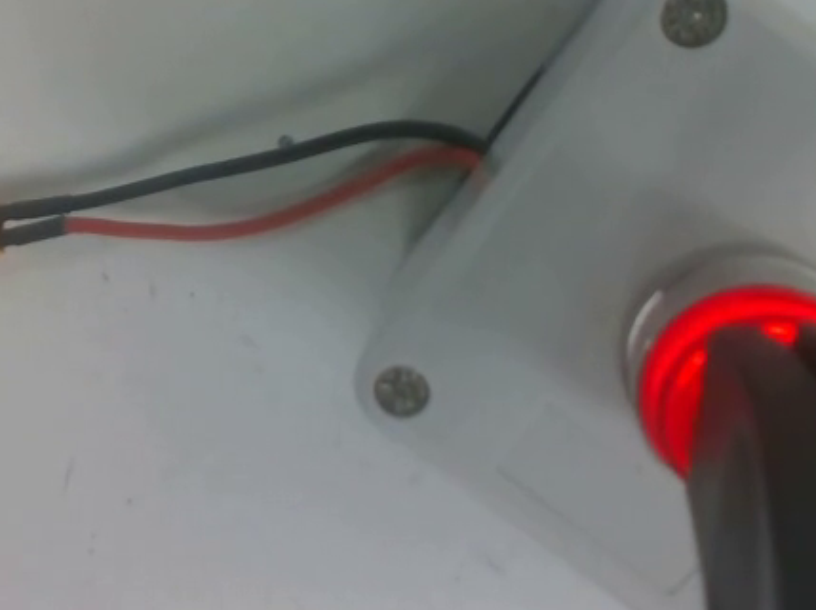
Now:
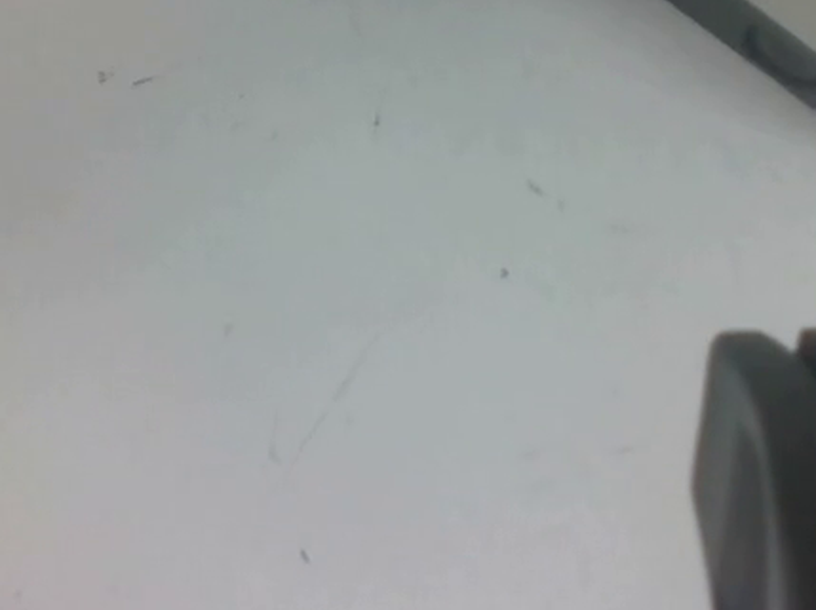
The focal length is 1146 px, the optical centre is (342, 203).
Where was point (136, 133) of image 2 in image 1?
out of view
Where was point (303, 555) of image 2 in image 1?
out of view
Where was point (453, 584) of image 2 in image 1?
out of view
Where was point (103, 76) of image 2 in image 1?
out of view
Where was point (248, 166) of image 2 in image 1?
out of view
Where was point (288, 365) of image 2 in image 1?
out of view
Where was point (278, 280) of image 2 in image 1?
out of view
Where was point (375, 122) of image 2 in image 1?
out of view
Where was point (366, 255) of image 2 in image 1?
out of view
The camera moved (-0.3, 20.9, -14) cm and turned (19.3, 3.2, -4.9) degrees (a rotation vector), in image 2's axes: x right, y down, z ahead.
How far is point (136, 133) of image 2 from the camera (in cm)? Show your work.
Match in image 1: out of view, so can't triangulate
Depth ≈ 32.9 cm
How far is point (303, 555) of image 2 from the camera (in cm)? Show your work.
Match in image 1: out of view, so can't triangulate
Depth ≈ 30.9 cm
